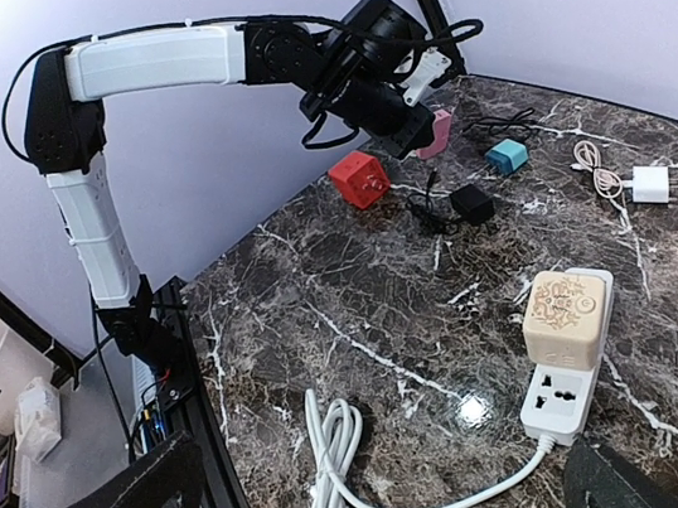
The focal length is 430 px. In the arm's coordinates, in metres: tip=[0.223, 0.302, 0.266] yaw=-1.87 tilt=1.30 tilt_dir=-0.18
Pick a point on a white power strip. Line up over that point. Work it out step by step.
White power strip: at (560, 393)
Going straight down, the gripper lands: below the image
Offset right in the image: about 0.050 m
Offset up in the image: about 0.115 m
Image right, in the arm's axes = (cos(yaw), sin(yaw)) = (cos(-1.87), sin(-1.87)) = (-0.295, -0.956)
Image up, in the arm's axes = (-sin(yaw), cos(yaw)) = (0.956, -0.295)
Move = offset right * image right + offset up * image up = 0.050 * (-0.295, -0.956) + 0.115 * (0.956, -0.295) = (0.095, -0.082) m
Goal = tip + move = (0.223, 0.302) + (0.095, -0.082) = (0.318, 0.220) m
Distance to move = sqrt(0.095^2 + (-0.082)^2) = 0.125 m
Lined up before the move (within 0.02 m)? 0.125 >= 0.02, so no
